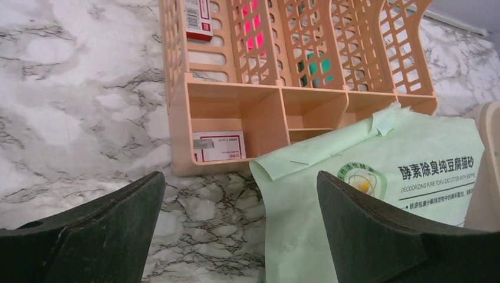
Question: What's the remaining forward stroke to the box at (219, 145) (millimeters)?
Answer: approximately 88 mm

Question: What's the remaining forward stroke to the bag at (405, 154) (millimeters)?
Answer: approximately 43 mm

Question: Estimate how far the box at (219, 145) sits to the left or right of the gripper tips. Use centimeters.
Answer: 2.6 cm to the left

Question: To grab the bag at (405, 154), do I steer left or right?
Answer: right

